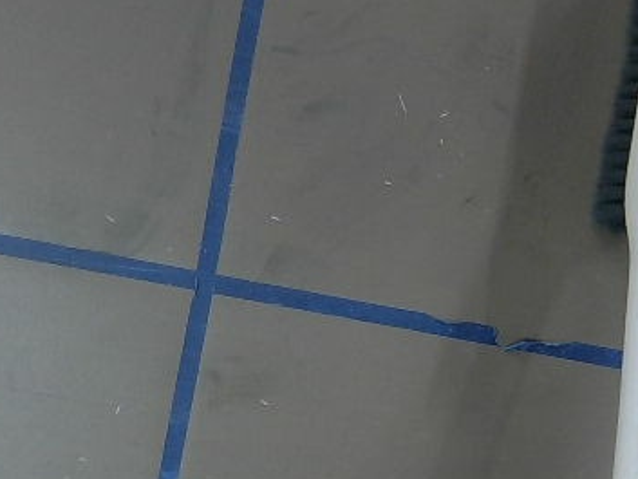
> How far is it from the spot at pixel x=478, y=103 over to the spot at pixel x=597, y=366 in mm? Digits only.
150
> Estimate the camera's range to the spot at pixel x=309, y=163. [mm] Digits only.
421
> The spot at pixel x=259, y=228 and the spot at pixel x=302, y=279: distance in mm? Digits only.
34
> the depth at the spot at pixel x=259, y=228 in mm? Digits only.
422
